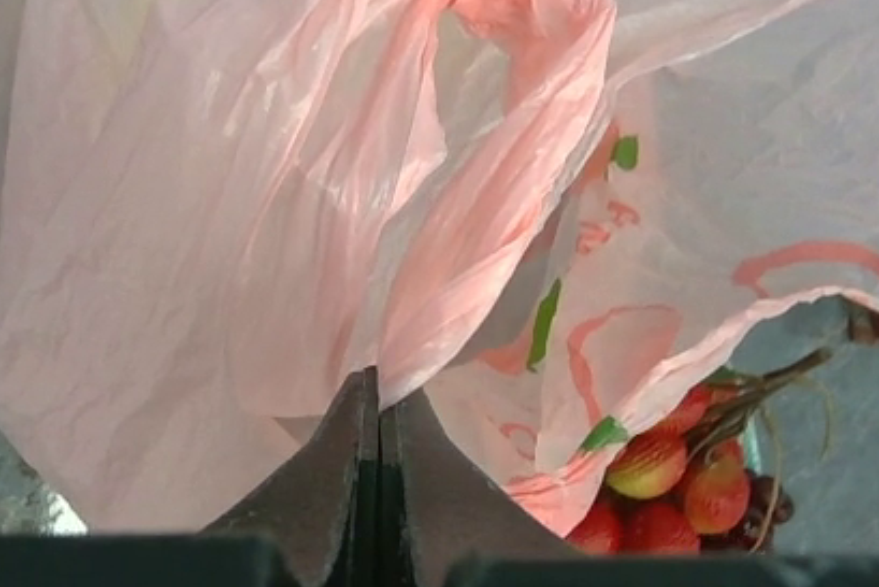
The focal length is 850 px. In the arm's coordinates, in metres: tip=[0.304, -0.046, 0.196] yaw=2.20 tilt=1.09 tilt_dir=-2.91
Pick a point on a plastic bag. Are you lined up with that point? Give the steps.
Plastic bag: pixel (314, 108)
Where the gripper would land if lowered straight down: (310, 383)
Offset right in the picture ≈ -0.007 m
Offset up in the picture ≈ 0.052 m
Picture right, in the arm's axes = (cos(yaw), sin(yaw)) = (cos(2.20), sin(2.20)) = (-0.589, 0.808)
Picture up, in the arm's axes = (-sin(yaw), cos(yaw)) = (-0.808, -0.589)
Move = offset right * picture right + offset up * picture up = -0.007 * (-0.589, 0.808) + 0.052 * (-0.808, -0.589) = (-0.038, -0.036) m
Goal = tip + move = (0.304, -0.046) + (-0.038, -0.036) = (0.266, -0.082) m
Length of the move = sqrt((-0.038)^2 + (-0.036)^2) = 0.052 m
Lined up (within 0.02 m)? 0.052 >= 0.02, so no
